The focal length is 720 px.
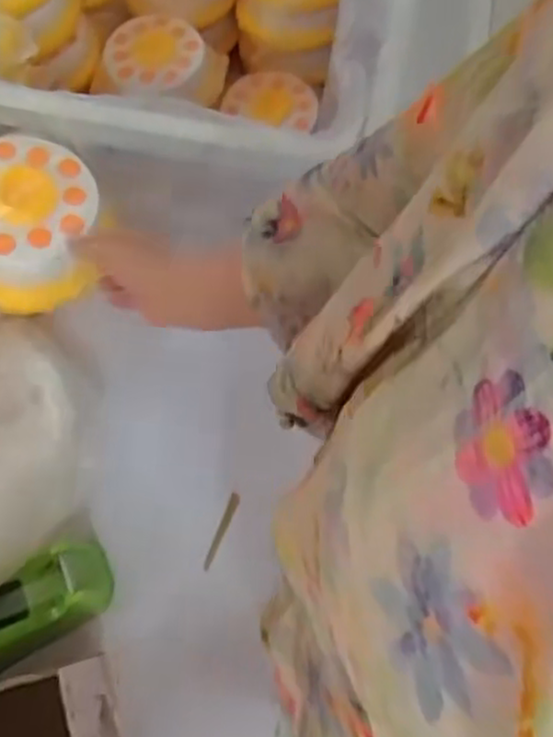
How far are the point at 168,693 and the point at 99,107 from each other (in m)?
0.52

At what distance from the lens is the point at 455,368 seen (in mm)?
257

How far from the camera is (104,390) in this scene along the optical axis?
0.63 meters

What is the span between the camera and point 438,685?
26.0cm

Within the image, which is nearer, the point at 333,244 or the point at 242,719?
the point at 333,244

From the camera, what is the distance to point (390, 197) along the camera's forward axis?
38.0cm

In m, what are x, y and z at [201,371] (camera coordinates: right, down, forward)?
(-0.069, 0.000, 0.644)

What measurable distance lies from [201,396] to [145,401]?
49 mm

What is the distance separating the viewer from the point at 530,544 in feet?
0.76

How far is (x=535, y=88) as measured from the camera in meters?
0.23

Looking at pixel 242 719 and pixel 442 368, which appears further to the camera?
pixel 242 719

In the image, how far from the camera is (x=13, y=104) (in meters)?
0.65

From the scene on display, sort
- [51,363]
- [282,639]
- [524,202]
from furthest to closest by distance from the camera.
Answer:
[51,363] > [282,639] > [524,202]

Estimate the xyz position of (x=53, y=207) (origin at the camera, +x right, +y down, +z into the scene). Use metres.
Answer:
(-0.210, -0.152, 0.644)

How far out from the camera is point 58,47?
94.1 cm

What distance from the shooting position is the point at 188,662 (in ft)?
2.11

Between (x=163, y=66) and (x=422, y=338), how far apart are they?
2.667ft

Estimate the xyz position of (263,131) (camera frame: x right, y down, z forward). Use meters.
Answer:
(-0.012, -0.221, 0.650)

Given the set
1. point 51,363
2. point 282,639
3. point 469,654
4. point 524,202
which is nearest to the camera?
point 524,202

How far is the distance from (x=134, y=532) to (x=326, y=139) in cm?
38.8

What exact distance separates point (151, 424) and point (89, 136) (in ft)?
0.94

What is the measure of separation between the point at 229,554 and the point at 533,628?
1.507 ft

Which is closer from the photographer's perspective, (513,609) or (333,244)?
(513,609)
